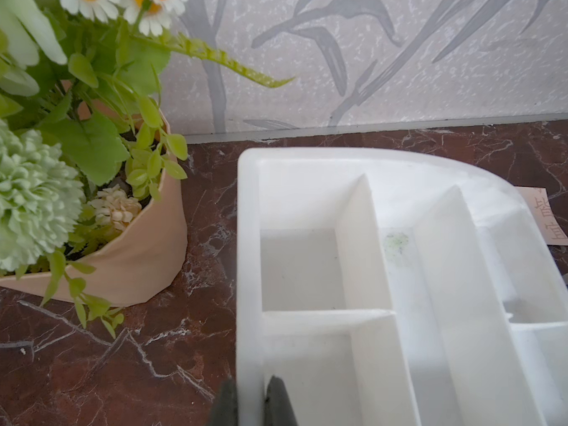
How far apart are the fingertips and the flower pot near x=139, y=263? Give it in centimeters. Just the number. 18.5
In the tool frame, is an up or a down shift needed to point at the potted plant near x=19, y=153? up
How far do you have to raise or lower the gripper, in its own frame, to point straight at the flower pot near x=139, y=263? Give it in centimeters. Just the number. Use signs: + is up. -4.5
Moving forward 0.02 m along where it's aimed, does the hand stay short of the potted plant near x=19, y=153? yep
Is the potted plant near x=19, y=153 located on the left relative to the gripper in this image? yep
